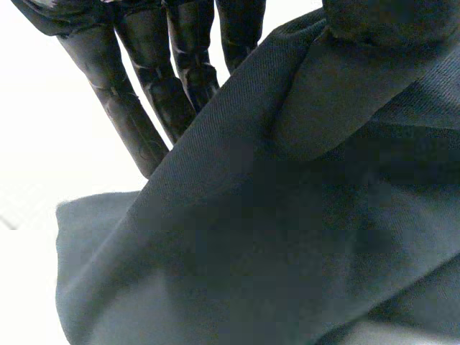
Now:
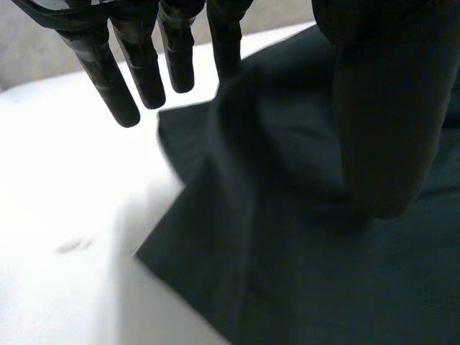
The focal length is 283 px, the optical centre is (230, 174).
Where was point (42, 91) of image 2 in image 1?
[52, 224]
